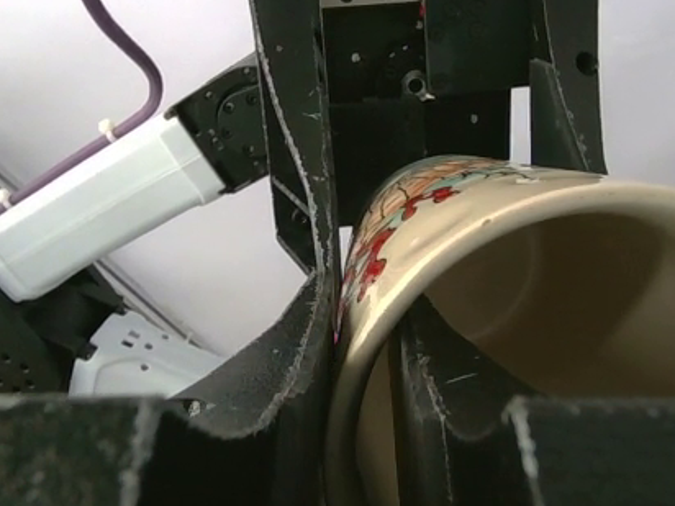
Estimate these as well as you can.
> Measure how far the point at [321, 63] and the point at [407, 374] are from each other. Report lengths in inches. Reply in plain English.
I get 5.9 inches.
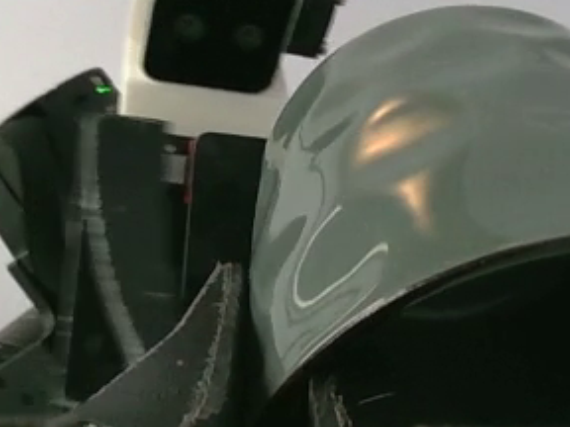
> Measure how far the point at [291, 301] and the point at [244, 250] are from each other. Report lengths in inches. Reply in plain English.
I get 4.6 inches.
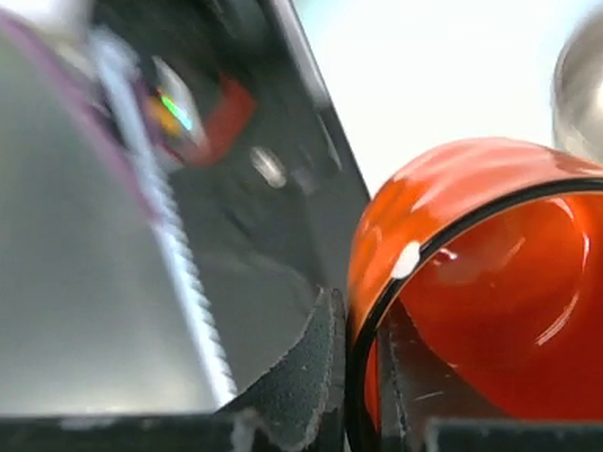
> Measure how far the point at [360, 411] and the point at [88, 234] are from each other. Report lengths in inches. Reply in plain English.
I get 13.3 inches.
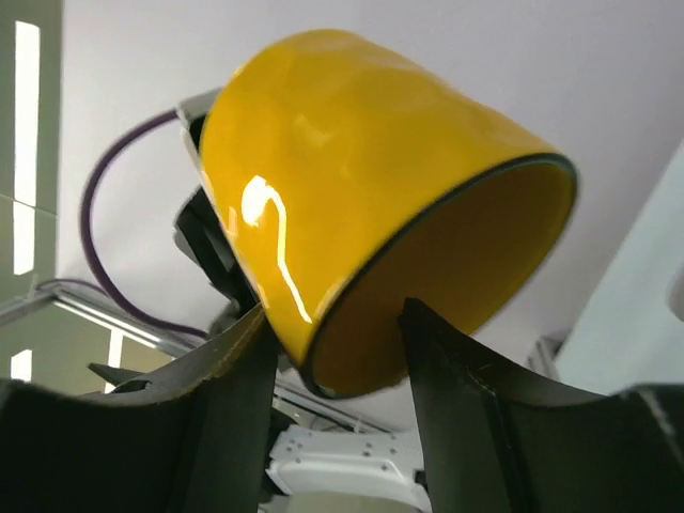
> Measure how far the point at [576, 329] and the point at [646, 296] are from each other. Report lengths in inches. Reply in plain English.
I get 5.4 inches.
